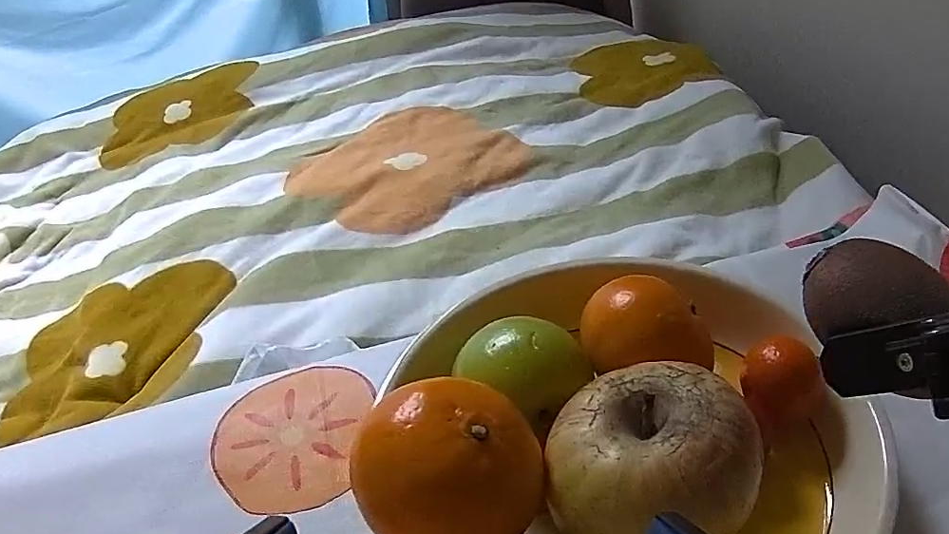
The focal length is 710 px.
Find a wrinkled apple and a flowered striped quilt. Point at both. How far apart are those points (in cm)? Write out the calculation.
Wrinkled apple: at (654, 459), depth ≈ 20.3 cm
Flowered striped quilt: at (388, 163), depth ≈ 82.6 cm
Offset in the image plane ≈ 31.3 cm
Depth offset = 82.6 - 20.3 = 62.3 cm
Straight-line distance = sqrt(offset in the image plane^2 + depth offset^2) = sqrt(31.3^2 + 62.3^2) = 69.7 cm
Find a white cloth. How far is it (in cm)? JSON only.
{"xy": [103, 497], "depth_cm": 29.6}
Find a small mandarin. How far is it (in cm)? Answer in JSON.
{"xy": [783, 372], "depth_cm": 26.0}
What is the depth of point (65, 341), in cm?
68.0
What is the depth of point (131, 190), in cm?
88.4
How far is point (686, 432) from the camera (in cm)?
20.5
